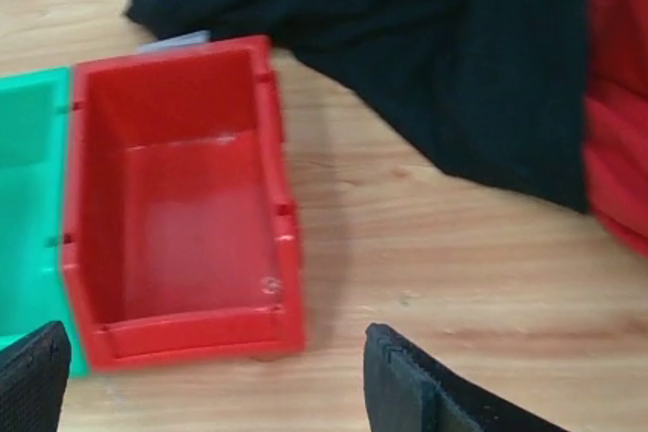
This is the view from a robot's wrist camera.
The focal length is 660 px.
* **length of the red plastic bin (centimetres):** 18
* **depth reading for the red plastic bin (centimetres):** 42
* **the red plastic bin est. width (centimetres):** 12
